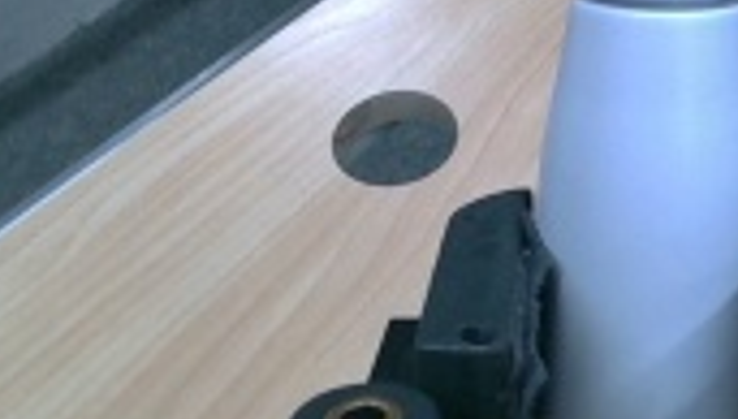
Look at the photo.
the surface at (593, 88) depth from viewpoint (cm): 8.8
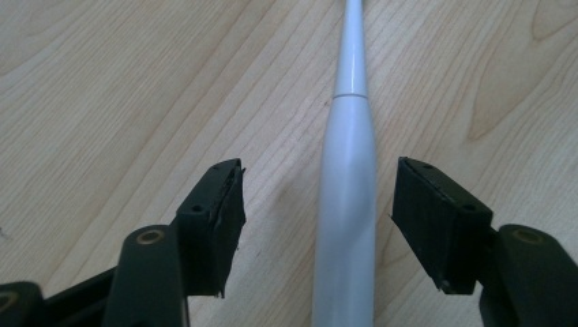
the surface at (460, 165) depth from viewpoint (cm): 13.5
